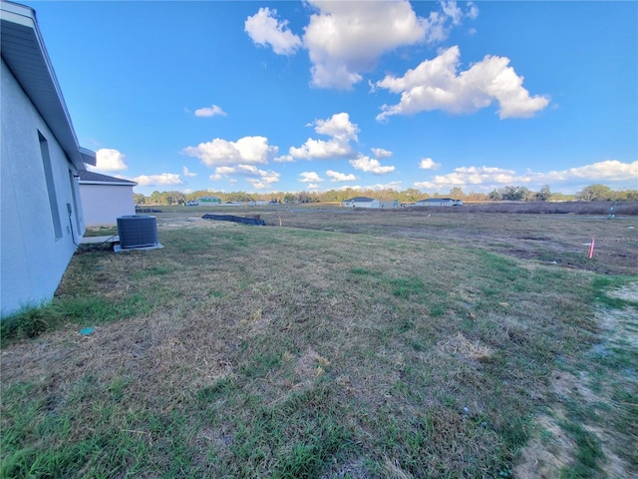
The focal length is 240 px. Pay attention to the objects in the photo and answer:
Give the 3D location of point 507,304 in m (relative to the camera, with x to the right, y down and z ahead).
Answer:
(3.12, 1.08, 4.04)

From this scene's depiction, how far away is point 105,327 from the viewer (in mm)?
2791

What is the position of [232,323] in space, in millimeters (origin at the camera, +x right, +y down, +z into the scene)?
(-1079, 1054, 3057)

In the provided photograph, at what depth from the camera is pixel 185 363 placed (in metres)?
2.28

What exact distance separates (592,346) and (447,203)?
7795cm

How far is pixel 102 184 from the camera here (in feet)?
48.2

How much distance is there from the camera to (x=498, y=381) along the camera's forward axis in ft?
7.43

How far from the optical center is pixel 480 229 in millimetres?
17406

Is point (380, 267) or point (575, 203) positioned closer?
point (380, 267)

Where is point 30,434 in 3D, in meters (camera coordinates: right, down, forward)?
(-1.77, 1.19, 1.50)

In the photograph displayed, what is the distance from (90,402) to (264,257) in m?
4.83

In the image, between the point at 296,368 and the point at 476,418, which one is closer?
the point at 476,418

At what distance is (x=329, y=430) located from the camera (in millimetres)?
1704

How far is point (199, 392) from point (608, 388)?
3.60m

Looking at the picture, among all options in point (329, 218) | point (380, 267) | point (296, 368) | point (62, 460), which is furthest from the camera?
point (329, 218)

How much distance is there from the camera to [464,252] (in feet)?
26.9

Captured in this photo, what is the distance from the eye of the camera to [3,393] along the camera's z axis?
1.78 meters

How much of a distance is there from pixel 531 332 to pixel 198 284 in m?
5.01

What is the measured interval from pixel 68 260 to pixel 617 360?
364 inches

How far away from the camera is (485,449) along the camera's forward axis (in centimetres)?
162

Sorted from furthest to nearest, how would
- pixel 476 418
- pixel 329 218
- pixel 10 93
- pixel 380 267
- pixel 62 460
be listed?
pixel 329 218, pixel 380 267, pixel 10 93, pixel 476 418, pixel 62 460

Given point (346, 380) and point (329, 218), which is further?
point (329, 218)

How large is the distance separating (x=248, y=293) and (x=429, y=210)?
4923cm
